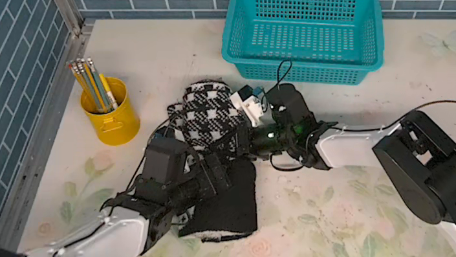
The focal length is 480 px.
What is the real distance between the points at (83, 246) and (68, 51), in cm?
81.9
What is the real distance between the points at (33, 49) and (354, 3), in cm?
75.2
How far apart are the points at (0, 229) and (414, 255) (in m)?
0.802
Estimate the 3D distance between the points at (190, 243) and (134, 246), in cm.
27.6
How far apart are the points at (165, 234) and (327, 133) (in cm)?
30.0
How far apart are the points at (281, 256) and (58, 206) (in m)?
0.438
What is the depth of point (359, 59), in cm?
114.6
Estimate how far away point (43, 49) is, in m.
1.122
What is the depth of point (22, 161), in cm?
102.7
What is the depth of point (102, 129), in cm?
94.1
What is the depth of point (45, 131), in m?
1.060
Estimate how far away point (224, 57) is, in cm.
103.0
